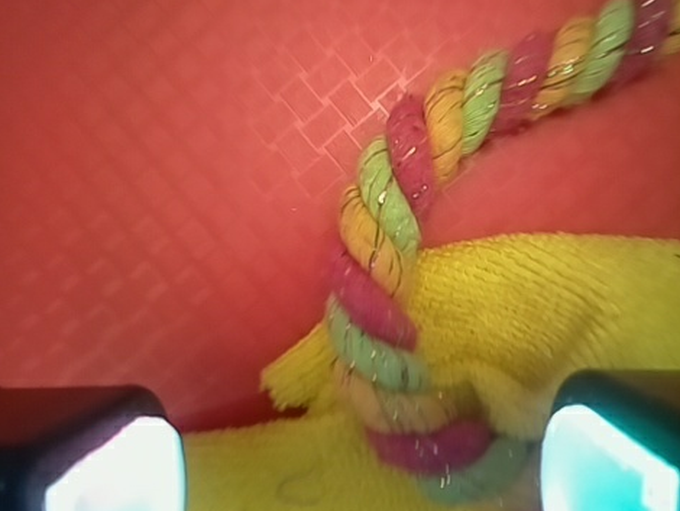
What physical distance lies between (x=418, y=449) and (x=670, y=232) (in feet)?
0.26

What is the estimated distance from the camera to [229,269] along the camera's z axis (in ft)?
0.39

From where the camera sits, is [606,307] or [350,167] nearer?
[606,307]

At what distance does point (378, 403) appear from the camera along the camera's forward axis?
9.1cm

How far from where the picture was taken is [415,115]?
3.77 inches

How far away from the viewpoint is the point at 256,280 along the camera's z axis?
11.8 cm

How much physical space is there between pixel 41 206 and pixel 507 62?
11.8 cm

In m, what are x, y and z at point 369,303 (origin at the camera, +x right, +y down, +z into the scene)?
(0.006, 0.009, 0.092)

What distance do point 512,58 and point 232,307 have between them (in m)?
0.09

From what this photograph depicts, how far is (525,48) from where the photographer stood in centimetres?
9.6

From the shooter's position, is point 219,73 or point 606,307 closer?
point 606,307

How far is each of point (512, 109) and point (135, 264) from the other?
0.316 ft

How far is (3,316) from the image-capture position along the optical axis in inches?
4.91

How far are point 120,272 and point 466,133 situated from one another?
0.296 ft

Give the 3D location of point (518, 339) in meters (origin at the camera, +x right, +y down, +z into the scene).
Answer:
(0.038, 0.018, 0.100)

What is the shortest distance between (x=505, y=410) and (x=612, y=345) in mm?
25

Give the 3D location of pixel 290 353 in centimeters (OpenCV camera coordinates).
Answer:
(-1.2, 2.3, 11.4)

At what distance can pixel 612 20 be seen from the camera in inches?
3.68

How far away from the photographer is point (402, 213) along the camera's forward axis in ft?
0.31

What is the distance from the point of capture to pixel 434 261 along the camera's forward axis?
0.10 meters

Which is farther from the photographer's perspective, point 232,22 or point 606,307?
point 232,22
